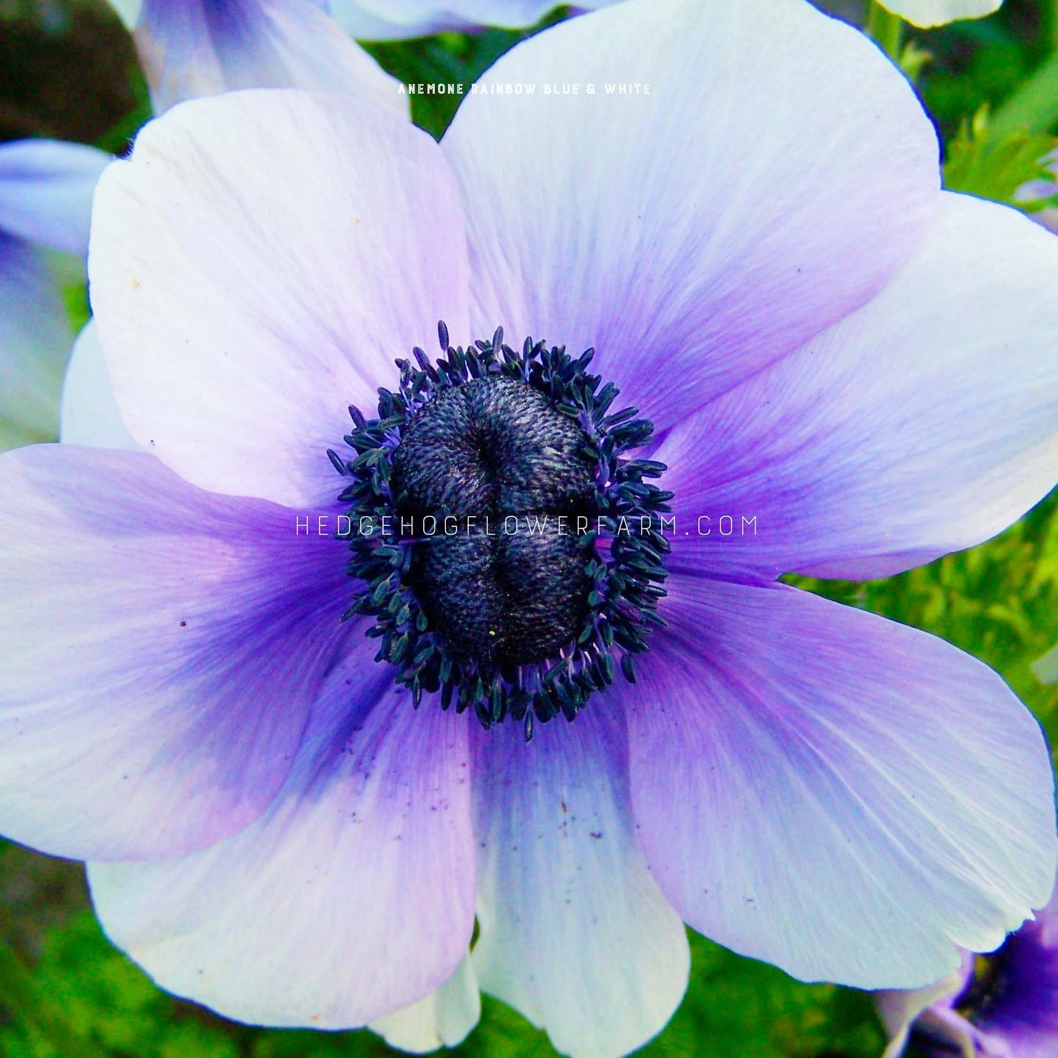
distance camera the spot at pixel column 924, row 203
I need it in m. 0.133 meters
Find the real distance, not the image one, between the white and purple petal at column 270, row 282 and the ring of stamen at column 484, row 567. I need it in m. 0.027 meters
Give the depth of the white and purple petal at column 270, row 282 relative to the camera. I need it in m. 0.136 meters
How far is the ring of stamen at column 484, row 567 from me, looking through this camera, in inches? 5.2 inches
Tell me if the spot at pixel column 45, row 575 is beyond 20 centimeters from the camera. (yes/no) no
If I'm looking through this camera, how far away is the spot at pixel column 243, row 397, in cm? 13.5 centimeters
